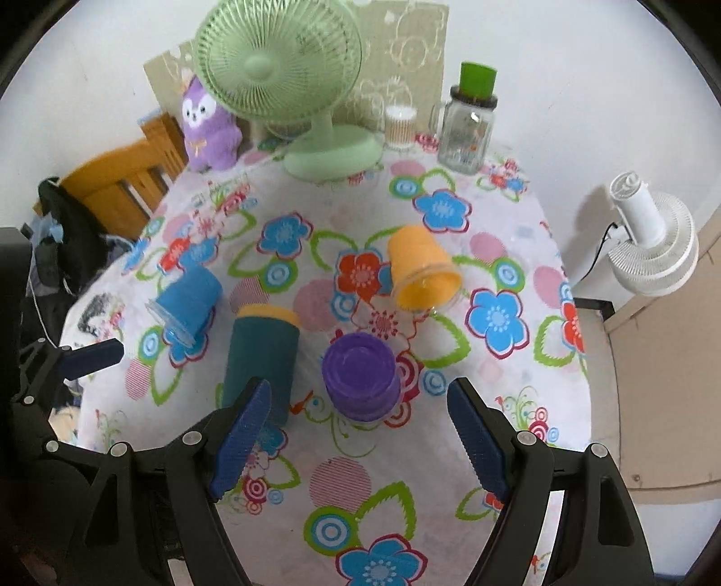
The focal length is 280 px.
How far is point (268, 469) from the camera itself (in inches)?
8.91

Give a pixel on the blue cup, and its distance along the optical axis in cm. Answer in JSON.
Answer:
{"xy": [187, 302], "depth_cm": 25.8}

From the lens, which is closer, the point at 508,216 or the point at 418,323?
the point at 418,323

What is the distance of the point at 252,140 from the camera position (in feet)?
1.623

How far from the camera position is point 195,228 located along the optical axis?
0.381 metres

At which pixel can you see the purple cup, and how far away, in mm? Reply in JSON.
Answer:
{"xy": [361, 377], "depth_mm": 188}

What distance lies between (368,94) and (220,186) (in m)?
0.323

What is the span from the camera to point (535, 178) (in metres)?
0.505

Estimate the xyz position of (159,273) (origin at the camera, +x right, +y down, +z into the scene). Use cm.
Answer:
(-30.6, -5.3, 34.6)

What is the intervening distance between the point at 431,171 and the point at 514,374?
32.8 centimetres

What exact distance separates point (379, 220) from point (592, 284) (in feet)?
3.558

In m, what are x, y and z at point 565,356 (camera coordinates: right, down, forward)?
(0.241, 0.056, 0.253)

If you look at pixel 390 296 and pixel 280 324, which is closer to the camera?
pixel 280 324

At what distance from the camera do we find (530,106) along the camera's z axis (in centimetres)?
35.3

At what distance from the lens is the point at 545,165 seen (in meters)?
0.465

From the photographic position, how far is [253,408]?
0.096 meters

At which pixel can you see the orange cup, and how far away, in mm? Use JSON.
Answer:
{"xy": [421, 270], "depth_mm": 243}

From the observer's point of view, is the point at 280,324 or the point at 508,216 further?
the point at 508,216

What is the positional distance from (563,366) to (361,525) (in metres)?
0.272

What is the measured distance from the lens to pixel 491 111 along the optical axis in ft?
0.945
